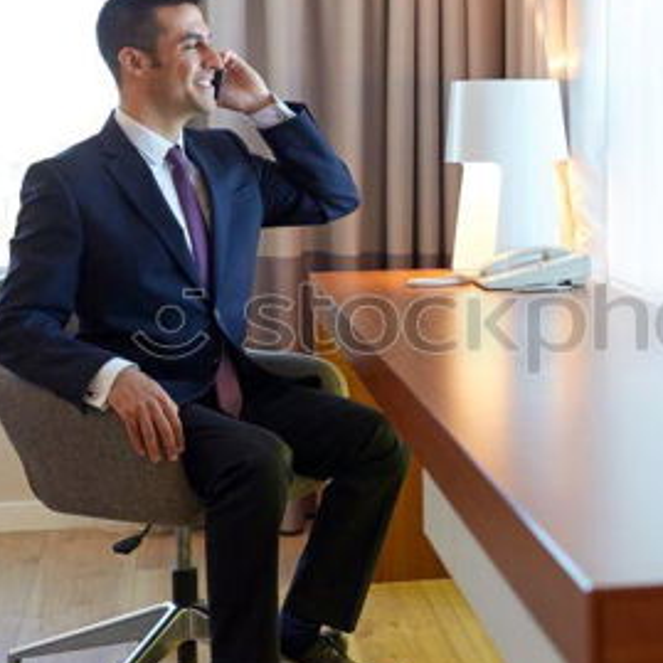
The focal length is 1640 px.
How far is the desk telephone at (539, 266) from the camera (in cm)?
339.3
